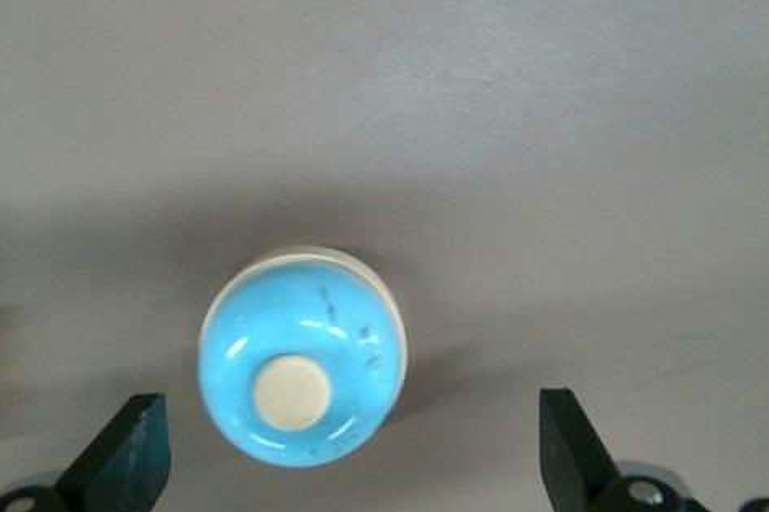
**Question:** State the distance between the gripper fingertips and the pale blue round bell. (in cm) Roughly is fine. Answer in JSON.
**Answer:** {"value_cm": 2}

